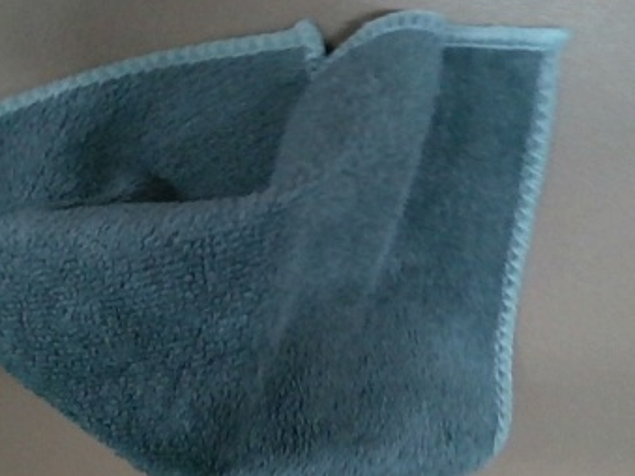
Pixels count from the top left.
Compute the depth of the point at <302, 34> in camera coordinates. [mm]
Approximately 193 mm.
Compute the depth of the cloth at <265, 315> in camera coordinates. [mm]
Approximately 175 mm.
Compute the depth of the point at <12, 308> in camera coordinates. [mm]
Approximately 174 mm.
